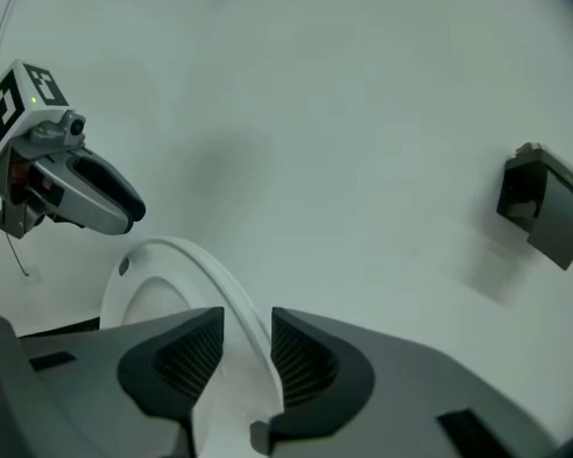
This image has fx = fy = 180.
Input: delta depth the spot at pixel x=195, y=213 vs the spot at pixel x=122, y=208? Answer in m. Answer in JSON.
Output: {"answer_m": 0.455}
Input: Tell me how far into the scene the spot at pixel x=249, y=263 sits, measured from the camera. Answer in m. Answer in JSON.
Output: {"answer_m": 0.471}
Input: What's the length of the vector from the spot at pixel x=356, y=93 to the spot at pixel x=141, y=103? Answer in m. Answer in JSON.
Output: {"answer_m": 0.741}
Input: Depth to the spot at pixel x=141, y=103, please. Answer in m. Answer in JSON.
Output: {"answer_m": 0.440}
